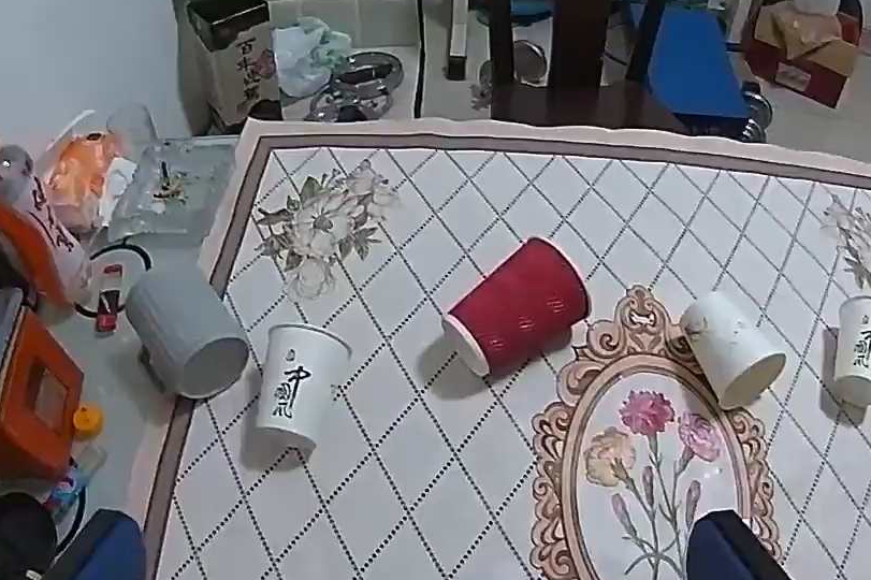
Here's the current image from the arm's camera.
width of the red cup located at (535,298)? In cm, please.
Around 7.7 cm across.
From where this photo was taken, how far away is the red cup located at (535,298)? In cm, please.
The depth is 53.8 cm.
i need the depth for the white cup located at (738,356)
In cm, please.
Its depth is about 50.4 cm.
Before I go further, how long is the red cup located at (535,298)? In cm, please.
Maybe 12.2 cm.
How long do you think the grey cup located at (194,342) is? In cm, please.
Probably 12.7 cm.
